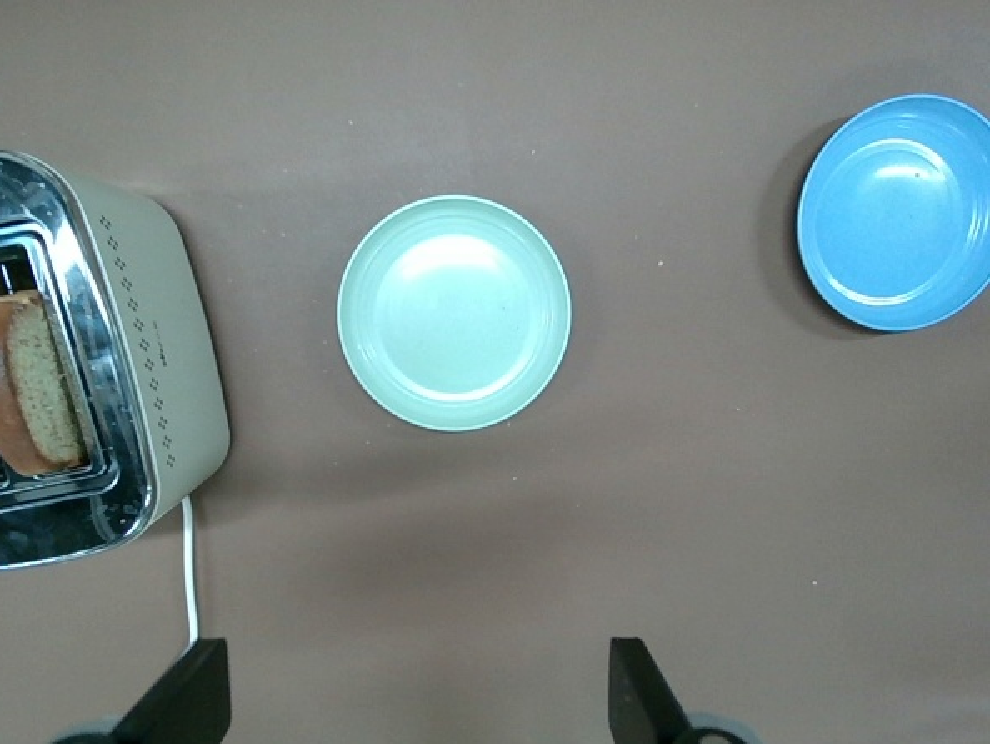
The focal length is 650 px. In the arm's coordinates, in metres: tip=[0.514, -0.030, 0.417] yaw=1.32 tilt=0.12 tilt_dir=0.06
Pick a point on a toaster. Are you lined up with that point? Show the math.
Toaster: at (14, 224)
Going straight down, the gripper lands at: (432, 385)
Offset right in the picture ≈ -0.236 m
Offset up in the picture ≈ 0.130 m
Picture right, in the arm's axes = (cos(yaw), sin(yaw)) = (cos(1.32), sin(1.32)) = (0.248, 0.969)
Picture up, in the arm's axes = (-sin(yaw), cos(yaw)) = (-0.969, 0.248)
Move = offset right · picture right + offset up · picture up = -0.236 · (0.248, 0.969) + 0.130 · (-0.969, 0.248) = (-0.184, -0.196) m
Target = tip + move = (0.514, -0.030) + (-0.184, -0.196) = (0.330, -0.226) m
Length of the move = √((-0.184)² + (-0.196)²) = 0.269 m
Lined up (within 0.02 m)? 0.269 ≥ 0.02, so no
